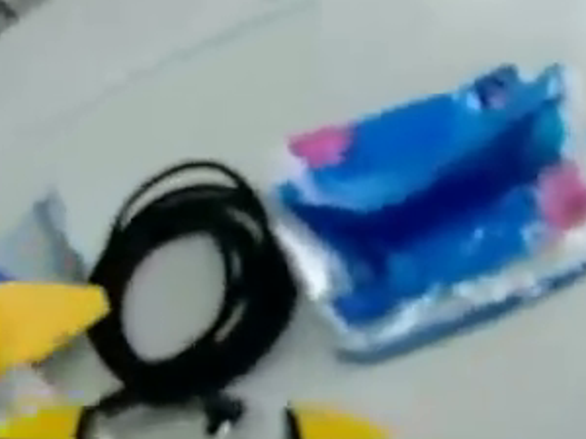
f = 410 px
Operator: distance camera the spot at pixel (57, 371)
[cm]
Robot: 17.7 centimetres
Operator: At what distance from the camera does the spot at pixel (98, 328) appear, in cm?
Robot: 17.5 centimetres
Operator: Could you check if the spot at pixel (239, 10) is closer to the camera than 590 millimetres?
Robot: Yes
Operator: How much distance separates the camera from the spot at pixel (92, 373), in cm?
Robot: 17.2 centimetres
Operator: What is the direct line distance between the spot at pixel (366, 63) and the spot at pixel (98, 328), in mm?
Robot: 207 millimetres
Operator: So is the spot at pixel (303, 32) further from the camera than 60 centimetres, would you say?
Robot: No
